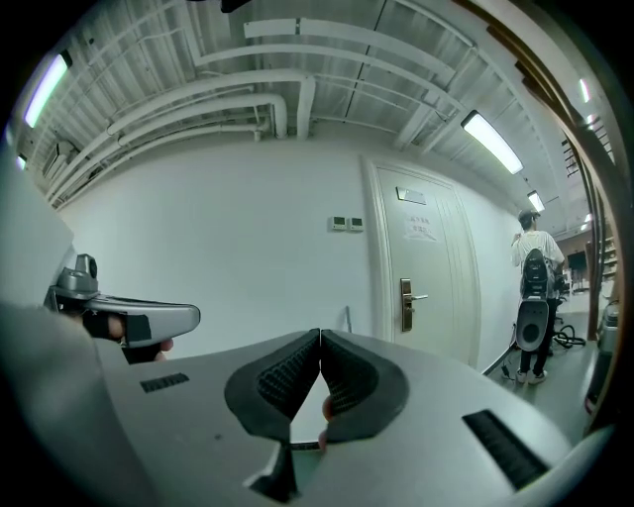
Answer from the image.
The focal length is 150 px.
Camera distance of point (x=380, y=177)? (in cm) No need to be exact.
It's roughly 107 centimetres from the lens.
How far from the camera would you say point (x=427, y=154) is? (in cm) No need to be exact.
Close to 131 centimetres.
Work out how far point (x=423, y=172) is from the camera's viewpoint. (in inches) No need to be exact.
46 inches.
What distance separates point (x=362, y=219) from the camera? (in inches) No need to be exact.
It's about 37 inches away.
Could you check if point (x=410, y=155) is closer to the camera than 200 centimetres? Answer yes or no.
yes
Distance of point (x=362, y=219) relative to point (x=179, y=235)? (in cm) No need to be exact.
About 119 centimetres apart.
